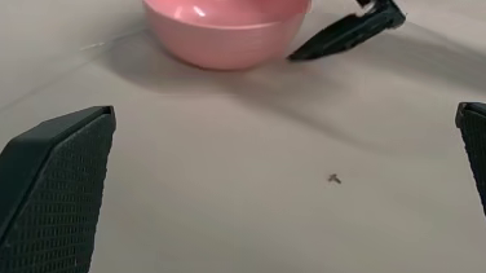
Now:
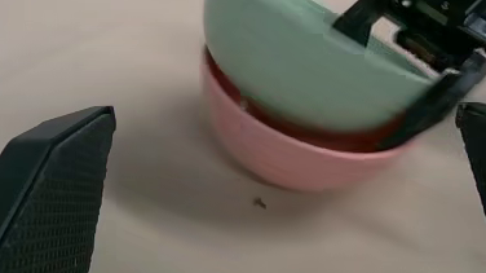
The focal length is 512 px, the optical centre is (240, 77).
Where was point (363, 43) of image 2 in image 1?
moved
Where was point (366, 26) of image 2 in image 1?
moved
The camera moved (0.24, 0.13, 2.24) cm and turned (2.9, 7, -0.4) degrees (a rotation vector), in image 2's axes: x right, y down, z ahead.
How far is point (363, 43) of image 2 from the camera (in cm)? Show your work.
In image 1: it moved, so can't triangulate
Depth ≈ 27.2 cm
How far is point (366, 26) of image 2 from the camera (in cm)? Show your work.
In image 1: it moved, so can't triangulate
Depth ≈ 27.3 cm
